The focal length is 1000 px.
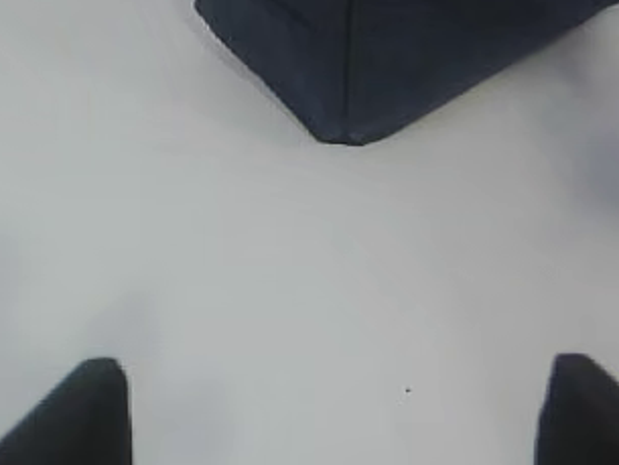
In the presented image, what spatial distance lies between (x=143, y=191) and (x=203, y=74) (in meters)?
0.085

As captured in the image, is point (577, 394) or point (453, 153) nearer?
point (577, 394)

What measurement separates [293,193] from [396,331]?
9.1 cm

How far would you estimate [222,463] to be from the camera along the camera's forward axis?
1.385 ft

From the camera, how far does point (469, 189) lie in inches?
19.59

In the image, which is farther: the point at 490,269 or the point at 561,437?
the point at 490,269

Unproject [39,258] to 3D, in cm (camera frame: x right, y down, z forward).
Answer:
(-12.9, 1.2, 48.1)

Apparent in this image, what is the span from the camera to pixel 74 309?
46.5cm

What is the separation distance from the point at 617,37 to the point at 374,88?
0.163m

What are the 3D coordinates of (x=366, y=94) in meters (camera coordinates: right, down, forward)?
(0.028, -0.067, 0.481)

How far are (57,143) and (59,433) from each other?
1.451 ft

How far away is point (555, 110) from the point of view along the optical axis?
52.5 centimetres

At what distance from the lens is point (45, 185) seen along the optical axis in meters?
0.506

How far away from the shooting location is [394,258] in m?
0.476

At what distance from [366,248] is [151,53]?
0.176 metres

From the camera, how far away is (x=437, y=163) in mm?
508

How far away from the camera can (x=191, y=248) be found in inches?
18.97

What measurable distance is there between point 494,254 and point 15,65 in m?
0.283

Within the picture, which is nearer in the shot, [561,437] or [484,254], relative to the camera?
[561,437]

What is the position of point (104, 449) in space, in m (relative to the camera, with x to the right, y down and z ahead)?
(-0.021, 0.023, 0.107)

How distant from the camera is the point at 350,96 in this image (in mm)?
480
